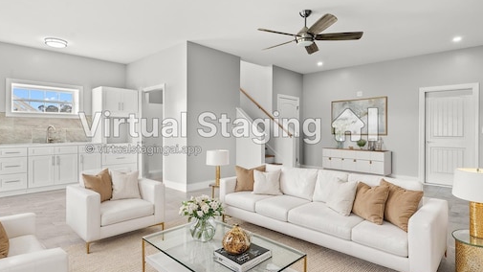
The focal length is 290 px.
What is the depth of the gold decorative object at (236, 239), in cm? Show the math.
Opposite edges: (236, 224), (236, 255)
Real size ≈ 22.2 cm
Apparent size = 255 − 224 = 31 px
Distance from the camera = focal length × real size ÷ apparent size = 290 × 22.2 ÷ 31 = 207.7 cm
